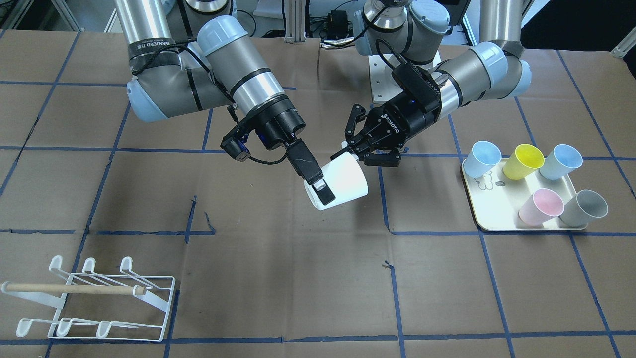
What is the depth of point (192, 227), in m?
0.85
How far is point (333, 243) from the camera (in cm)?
84.4
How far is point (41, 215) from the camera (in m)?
0.84
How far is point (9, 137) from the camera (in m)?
0.95
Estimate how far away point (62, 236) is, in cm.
82.3
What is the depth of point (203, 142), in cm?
97.8
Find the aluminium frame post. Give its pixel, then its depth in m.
(295, 9), 1.091 m
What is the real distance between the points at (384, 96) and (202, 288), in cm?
75.1
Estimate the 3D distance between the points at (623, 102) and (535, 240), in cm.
66.2
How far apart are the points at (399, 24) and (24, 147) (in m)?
1.06
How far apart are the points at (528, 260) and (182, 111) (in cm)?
85.6
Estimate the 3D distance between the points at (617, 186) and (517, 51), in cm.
59.9
